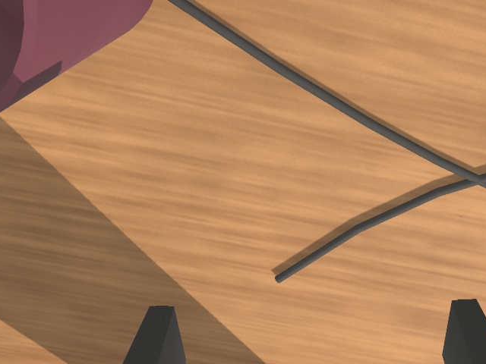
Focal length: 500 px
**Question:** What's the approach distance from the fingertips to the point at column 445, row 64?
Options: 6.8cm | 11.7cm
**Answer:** 11.7cm

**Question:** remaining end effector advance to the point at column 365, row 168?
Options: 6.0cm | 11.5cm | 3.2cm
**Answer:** 11.5cm

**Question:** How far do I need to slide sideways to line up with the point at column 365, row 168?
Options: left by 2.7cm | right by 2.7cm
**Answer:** right by 2.7cm

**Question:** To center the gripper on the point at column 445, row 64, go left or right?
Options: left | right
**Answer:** right

